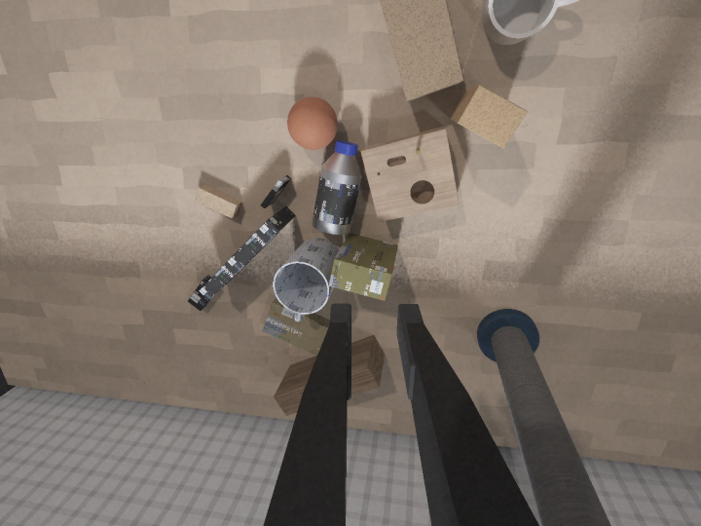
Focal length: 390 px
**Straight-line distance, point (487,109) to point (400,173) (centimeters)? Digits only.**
13.7

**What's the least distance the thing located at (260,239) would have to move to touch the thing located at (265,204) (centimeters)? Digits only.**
1.7

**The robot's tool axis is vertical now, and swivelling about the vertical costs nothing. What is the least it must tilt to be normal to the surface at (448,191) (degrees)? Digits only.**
0

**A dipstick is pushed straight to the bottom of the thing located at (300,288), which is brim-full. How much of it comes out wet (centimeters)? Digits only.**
9.8

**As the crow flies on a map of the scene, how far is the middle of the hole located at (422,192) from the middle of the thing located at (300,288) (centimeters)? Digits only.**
20.3

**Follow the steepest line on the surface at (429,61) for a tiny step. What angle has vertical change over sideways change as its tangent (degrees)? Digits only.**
0

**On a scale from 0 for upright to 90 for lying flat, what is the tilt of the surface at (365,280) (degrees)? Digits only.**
90

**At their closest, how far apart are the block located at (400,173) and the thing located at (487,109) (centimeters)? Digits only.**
1.2

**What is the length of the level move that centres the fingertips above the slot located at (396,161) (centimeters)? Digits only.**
2.6

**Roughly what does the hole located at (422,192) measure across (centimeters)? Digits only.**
3.1

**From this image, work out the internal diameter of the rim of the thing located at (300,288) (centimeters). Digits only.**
7.6

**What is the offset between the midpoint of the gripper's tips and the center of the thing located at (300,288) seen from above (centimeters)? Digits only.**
20.2

